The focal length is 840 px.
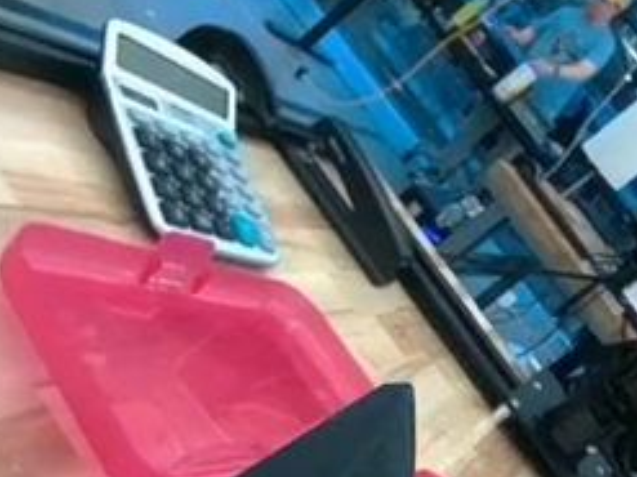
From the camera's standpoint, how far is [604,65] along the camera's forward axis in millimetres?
3425

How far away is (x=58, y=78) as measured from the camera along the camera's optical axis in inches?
20.93

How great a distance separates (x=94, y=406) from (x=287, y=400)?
150 millimetres

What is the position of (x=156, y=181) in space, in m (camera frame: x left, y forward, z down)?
(0.086, 0.507, -0.031)

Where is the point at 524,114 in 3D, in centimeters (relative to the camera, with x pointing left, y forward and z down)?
(-85.8, 341.7, -51.9)

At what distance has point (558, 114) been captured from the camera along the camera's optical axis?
3433 millimetres

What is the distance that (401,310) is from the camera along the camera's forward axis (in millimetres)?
737

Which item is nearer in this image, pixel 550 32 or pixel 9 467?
pixel 9 467

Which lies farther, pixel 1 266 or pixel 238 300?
pixel 238 300

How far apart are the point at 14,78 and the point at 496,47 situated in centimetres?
333.6

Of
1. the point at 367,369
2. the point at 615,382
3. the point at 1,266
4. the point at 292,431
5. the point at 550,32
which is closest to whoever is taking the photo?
the point at 1,266

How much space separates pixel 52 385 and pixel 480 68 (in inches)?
133.79

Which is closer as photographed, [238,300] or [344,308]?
[238,300]

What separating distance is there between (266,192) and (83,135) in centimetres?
18.5

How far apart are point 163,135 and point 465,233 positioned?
1.705 m

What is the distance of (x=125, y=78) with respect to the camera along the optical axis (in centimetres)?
53.7

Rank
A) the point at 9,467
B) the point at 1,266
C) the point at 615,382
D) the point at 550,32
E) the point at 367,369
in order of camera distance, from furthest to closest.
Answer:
the point at 550,32, the point at 615,382, the point at 367,369, the point at 1,266, the point at 9,467

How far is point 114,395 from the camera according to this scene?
0.382 metres

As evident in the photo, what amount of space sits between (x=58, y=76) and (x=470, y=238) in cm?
173.0

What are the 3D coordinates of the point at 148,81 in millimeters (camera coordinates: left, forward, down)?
(99, 557, -96)

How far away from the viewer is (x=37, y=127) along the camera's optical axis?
1.585ft

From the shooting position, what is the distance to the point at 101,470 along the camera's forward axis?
13.67 inches

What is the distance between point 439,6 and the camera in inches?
145.05
